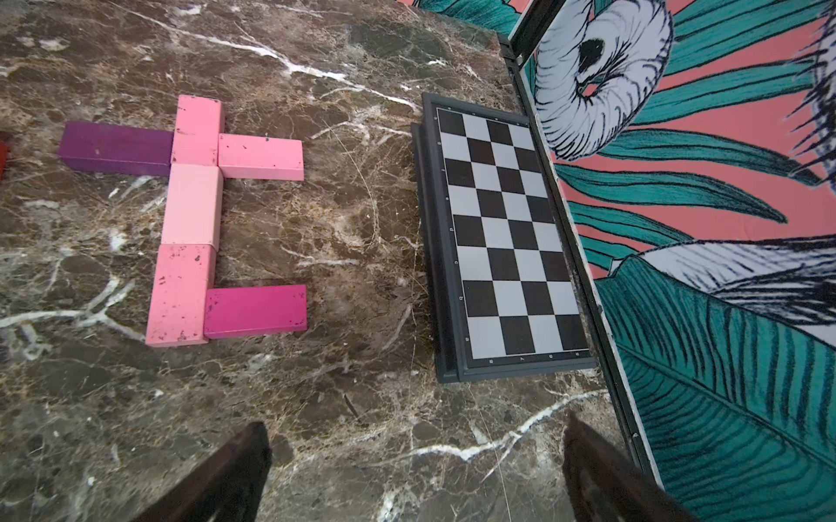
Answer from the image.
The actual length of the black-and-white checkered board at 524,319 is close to 22.1 cm.
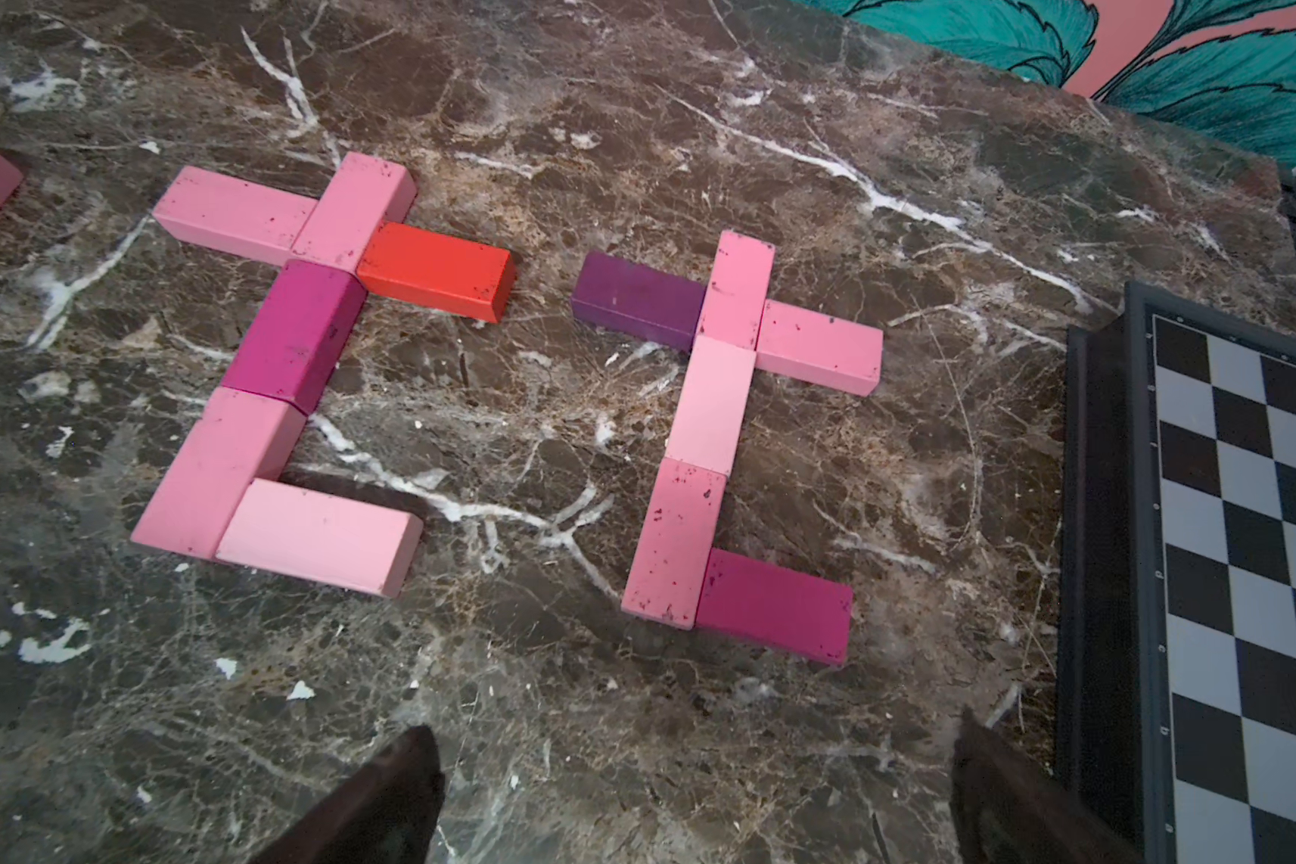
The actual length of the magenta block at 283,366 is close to 5.9 cm.
